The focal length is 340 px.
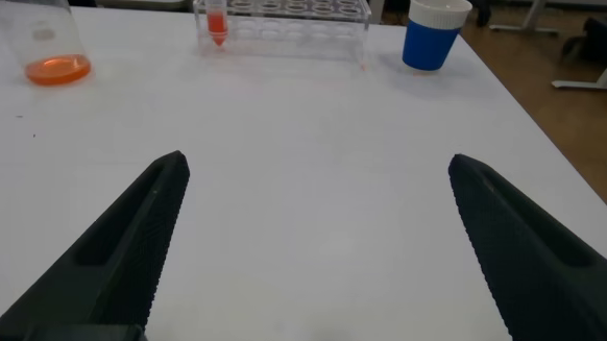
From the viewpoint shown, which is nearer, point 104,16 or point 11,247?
point 11,247

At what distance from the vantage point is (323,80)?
1.526 ft

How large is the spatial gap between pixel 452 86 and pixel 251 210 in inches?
13.66

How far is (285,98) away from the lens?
0.425 m

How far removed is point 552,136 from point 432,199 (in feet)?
5.874

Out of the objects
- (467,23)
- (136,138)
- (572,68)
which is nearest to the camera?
(136,138)

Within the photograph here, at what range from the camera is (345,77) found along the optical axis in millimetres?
474

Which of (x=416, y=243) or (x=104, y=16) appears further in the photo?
(x=104, y=16)

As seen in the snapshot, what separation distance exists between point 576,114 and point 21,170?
237.5cm

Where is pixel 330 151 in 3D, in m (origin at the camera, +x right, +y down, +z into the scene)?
(0.027, -0.019, 0.355)

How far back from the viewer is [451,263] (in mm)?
265

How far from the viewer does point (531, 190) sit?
334 mm

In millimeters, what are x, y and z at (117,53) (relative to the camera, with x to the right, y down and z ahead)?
(-271, -170, 486)

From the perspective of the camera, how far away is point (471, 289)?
251 mm

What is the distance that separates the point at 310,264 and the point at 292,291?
26 mm

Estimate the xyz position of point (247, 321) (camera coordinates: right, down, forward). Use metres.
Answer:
(-0.037, 0.100, 0.220)

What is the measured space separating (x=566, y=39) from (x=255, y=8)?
318.7 cm

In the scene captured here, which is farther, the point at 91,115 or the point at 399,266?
the point at 91,115

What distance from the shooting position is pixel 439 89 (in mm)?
467

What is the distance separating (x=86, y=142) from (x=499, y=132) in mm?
456

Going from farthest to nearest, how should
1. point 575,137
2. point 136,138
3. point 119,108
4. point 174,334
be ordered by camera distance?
point 575,137 > point 119,108 > point 136,138 > point 174,334

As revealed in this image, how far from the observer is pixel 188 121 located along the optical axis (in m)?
0.377

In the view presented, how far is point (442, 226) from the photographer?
0.292 m
